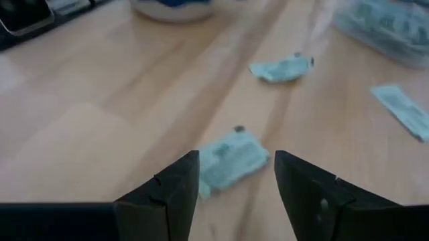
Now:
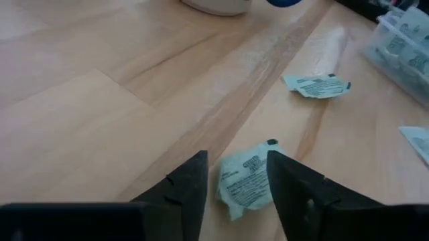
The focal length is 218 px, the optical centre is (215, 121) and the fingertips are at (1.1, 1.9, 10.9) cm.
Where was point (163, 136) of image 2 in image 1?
[143, 142]
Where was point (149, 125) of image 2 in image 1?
[130, 137]
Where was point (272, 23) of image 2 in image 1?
[238, 17]
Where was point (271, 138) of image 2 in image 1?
[238, 125]
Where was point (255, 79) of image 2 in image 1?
[222, 75]
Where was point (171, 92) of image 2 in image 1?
[146, 104]
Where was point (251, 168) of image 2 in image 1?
[220, 155]
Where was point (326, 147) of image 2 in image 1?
[294, 123]
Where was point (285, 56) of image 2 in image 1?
[253, 46]
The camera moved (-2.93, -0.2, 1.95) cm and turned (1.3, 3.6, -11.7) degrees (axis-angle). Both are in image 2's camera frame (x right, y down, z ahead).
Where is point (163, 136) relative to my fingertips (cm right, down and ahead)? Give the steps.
In image 1: (143, 142)
Lens distortion: small
With the camera's turn undone = (143, 142) rotated by (-1.3, -3.6, 11.7) degrees = (124, 131)
Parallax in x = 124 − 163 = -39 px
Pixels from centre = 124 − 215 = -91 px
Depth = (focal length × move right − pixels from centre × move ahead) / parallax = (218 × (-2.93) − (-91) × 1.95) / (-39) = (-638.74 − (-177.45)) / (-39) = -461.29 / (-39) = 11.8 cm
Right of the camera = (x − centre x) × depth / focal length = (163 − 215) × 11.8 / 218 = -2.8 cm
Down from the camera = (y − centre y) × depth / focal length = (136 − 121) × 11.8 / 218 = 0.8 cm
From the fingertips = (right, down, depth) − fingertips = (-2.8, 0.8, 11.8) − (1.1, 1.9, 10.9) = (-3.9, -1.1, 0.9) cm
Would closing now pinch that exact spot? maybe
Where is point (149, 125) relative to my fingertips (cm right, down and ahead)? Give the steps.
In image 1: (130, 137)
Lens distortion: small
With the camera's turn undone = (130, 137) rotated by (-1.3, -3.6, 11.7) degrees = (112, 123)
Parallax in x = 112 − 149 = -37 px
Pixels from centre = 112 − 215 = -103 px
Depth = (focal length × move right − pixels from centre × move ahead) / parallax = (218 × (-2.93) − (-103) × 1.95) / (-37) = (-638.74 − (-200.85)) / (-37) = -437.89 / (-37) = 11.8 cm
Right of the camera = (x − centre x) × depth / focal length = (149 − 215) × 11.8 / 218 = -3.6 cm
Down from the camera = (y − centre y) × depth / focal length = (125 − 121) × 11.8 / 218 = 0.2 cm
From the fingertips = (right, down, depth) − fingertips = (-3.6, 0.2, 11.8) − (1.1, 1.9, 10.9) = (-4.7, -1.7, 0.9) cm
Would closing now pinch that exact spot? maybe
